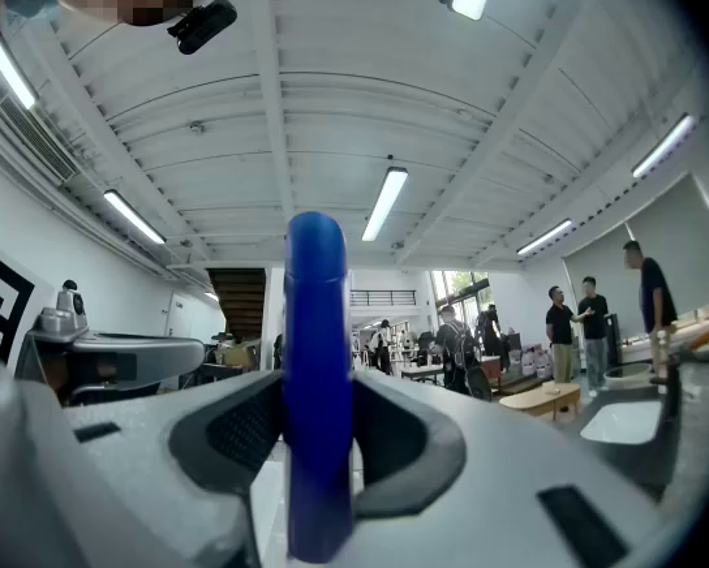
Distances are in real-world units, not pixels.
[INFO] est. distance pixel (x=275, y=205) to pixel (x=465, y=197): 242 centimetres
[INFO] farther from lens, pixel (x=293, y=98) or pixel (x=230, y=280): Pixel (x=230, y=280)
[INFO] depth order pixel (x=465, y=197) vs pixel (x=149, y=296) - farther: Pixel (x=149, y=296)
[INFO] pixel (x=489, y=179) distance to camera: 200 centimetres
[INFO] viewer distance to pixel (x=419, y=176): 197 centimetres
